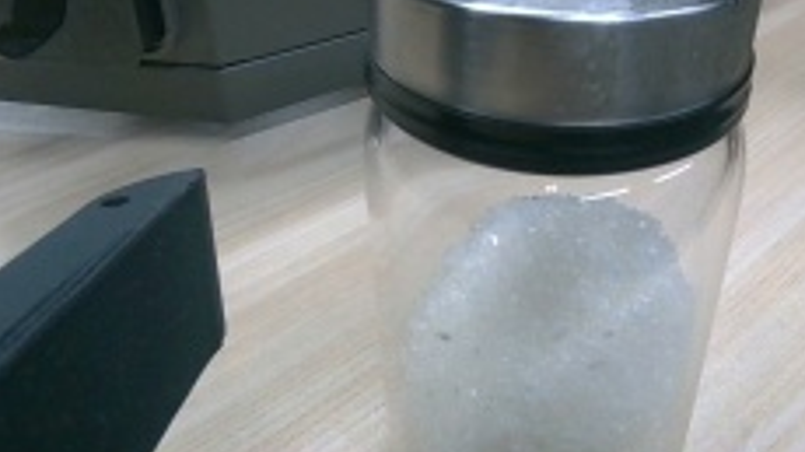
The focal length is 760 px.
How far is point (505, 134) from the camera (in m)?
0.089
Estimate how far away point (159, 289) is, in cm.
7.9
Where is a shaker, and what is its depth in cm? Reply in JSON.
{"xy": [565, 5], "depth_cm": 8.4}
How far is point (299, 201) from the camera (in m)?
0.226
